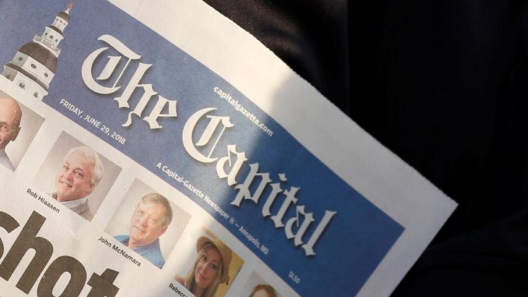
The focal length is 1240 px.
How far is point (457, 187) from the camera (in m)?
0.70
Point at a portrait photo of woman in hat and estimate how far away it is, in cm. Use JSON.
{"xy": [210, 270], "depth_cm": 66.0}
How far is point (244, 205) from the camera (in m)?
0.66
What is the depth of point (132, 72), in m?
0.66
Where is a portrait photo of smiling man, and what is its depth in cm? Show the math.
Pixel: (148, 223)
Endpoints: (127, 193), (169, 252)
Apparent size = √((169 - 127)² + (252 - 193)²) = 72 px
Actual size ≈ 3.8 cm
Distance from the camera = focal length × actual size / apparent size = 1240 × 3.8 / 72 = 65.4 cm
